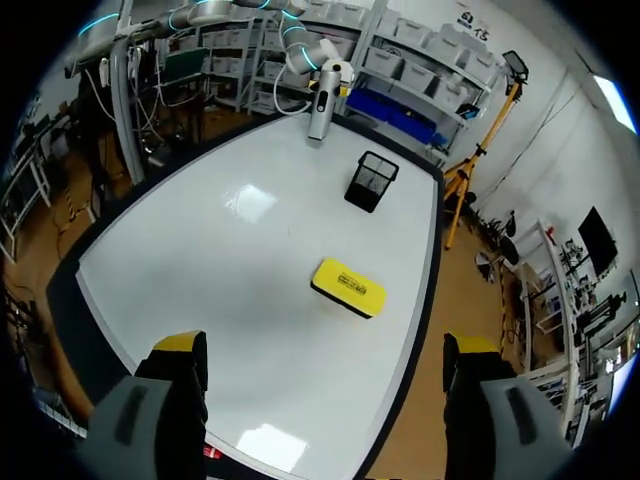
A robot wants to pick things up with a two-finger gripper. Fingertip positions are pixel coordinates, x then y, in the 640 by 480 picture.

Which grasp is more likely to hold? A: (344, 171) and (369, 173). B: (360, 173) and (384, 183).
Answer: A

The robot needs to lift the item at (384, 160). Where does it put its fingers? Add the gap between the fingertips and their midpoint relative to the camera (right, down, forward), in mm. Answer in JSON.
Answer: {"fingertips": [[355, 164], [393, 185]], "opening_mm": 90, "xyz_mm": [103, -146, 415]}

